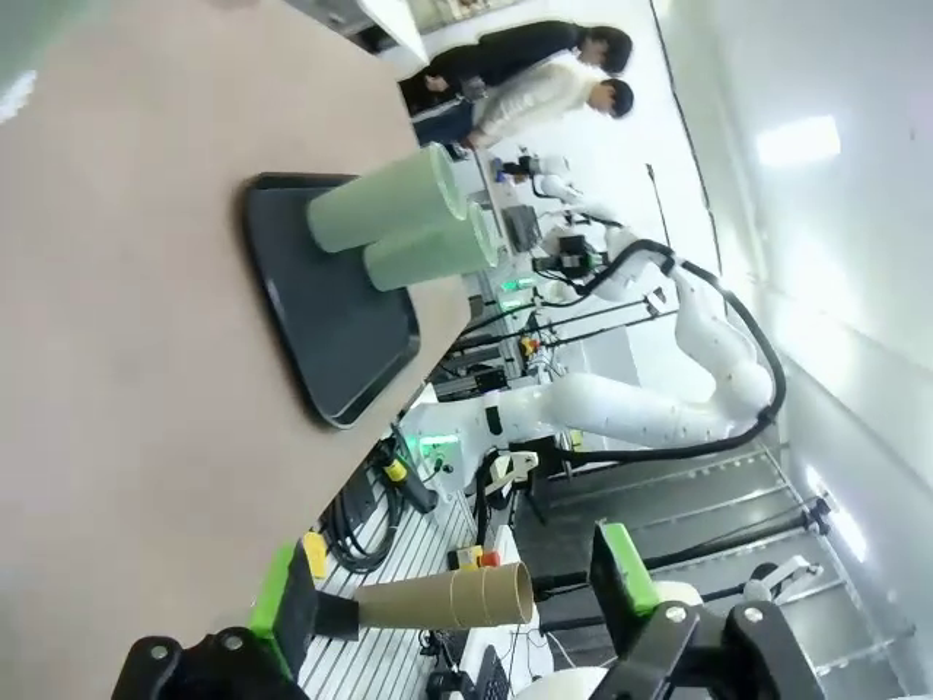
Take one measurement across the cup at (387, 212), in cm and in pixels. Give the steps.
True span ≈ 7.1 cm
Opposite edges: (371, 172), (396, 235)
Span in pixels = √((396 - 371)² + (235 - 172)²) = 68 px
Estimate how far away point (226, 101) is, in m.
0.436
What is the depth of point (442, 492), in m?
1.002
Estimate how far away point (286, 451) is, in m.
0.422
